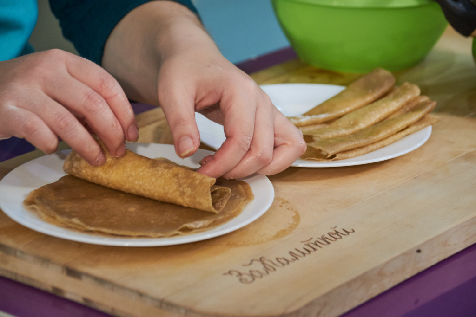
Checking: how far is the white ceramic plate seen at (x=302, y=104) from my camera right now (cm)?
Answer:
82.8
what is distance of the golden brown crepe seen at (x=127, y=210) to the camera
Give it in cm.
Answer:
59.5
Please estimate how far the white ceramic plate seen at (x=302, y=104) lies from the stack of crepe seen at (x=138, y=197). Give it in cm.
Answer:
26.4
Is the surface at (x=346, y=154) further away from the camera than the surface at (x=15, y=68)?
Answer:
yes
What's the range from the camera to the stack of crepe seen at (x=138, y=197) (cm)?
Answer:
62.3
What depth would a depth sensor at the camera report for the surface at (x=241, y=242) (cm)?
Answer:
57.6
